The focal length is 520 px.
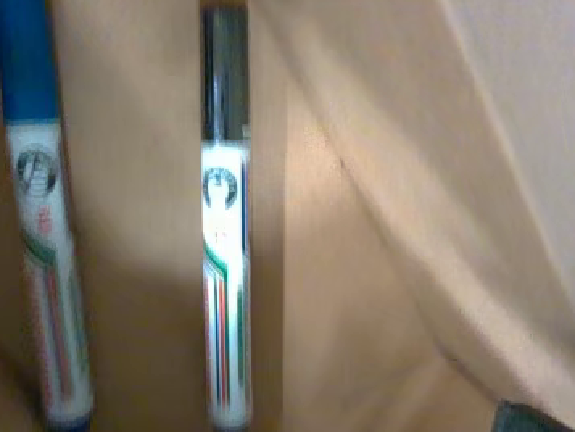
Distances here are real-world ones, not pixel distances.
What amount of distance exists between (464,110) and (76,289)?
12.7cm

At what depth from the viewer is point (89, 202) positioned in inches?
6.36

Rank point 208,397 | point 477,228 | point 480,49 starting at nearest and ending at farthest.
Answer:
point 480,49, point 477,228, point 208,397

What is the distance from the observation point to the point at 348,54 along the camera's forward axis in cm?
11.2

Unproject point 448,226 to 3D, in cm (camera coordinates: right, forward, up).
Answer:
(3.5, 11.8, -0.2)

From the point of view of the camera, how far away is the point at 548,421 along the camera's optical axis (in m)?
0.084

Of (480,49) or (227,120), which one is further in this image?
(227,120)

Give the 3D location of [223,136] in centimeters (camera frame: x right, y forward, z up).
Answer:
(-1.9, 15.4, 2.3)

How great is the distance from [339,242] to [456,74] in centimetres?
10.8

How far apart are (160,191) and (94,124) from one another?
0.028 m

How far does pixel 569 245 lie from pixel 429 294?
0.095m

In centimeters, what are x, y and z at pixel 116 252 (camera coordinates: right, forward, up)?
(-5.6, 16.6, -1.2)

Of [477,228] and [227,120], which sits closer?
[477,228]

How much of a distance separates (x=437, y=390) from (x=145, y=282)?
105mm

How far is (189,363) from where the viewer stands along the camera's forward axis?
0.180m

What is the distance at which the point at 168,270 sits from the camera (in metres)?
0.171

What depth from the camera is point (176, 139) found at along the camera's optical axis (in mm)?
162

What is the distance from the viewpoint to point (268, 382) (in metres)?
0.187

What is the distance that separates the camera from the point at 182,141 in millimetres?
162

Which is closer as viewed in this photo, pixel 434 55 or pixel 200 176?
pixel 434 55

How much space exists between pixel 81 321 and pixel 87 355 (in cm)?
1.3

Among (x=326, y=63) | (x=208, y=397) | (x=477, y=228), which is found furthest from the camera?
(x=208, y=397)

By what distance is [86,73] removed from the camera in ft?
0.503
